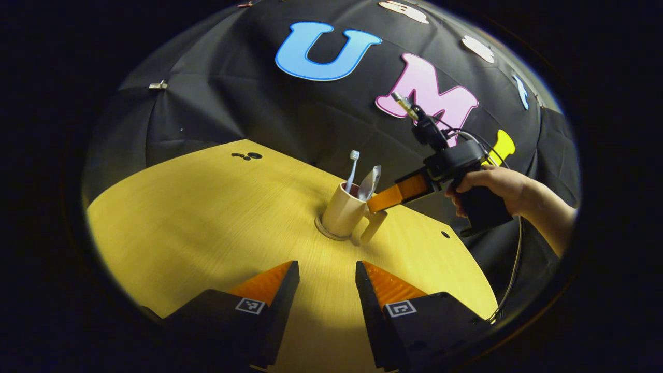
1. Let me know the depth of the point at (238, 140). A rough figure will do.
58 centimeters.
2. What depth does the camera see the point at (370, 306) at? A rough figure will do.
8 centimeters.
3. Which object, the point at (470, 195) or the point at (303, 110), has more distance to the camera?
The point at (303, 110).
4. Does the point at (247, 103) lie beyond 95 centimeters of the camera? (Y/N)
N.
